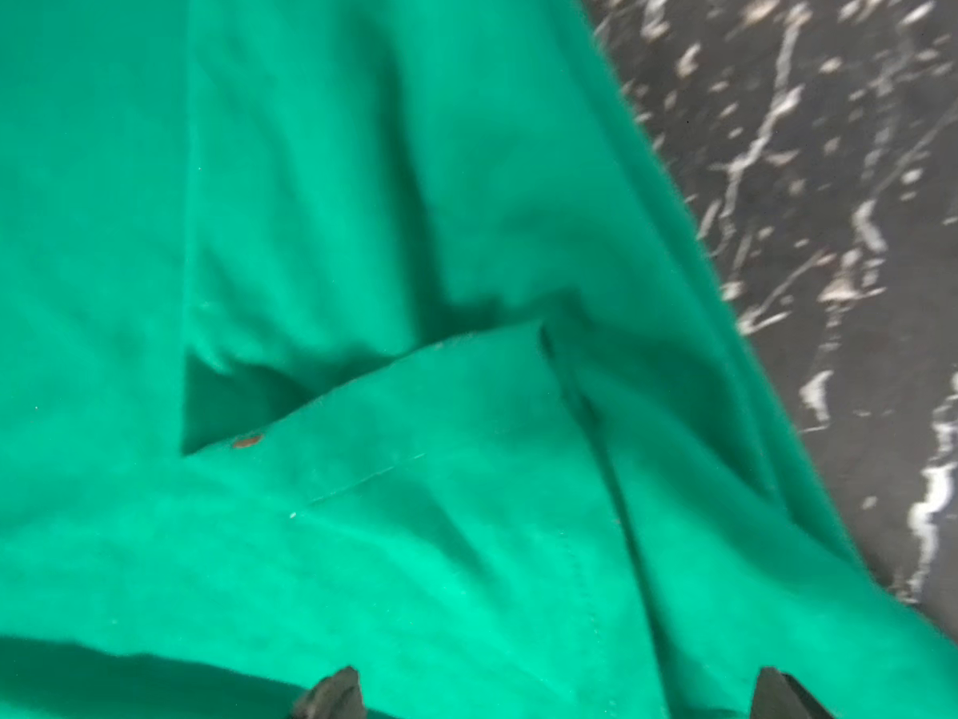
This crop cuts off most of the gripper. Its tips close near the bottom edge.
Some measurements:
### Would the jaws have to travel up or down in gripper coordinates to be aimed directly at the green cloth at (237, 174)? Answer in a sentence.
Shift up.

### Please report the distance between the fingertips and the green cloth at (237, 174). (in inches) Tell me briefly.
Something like 4.9 inches.

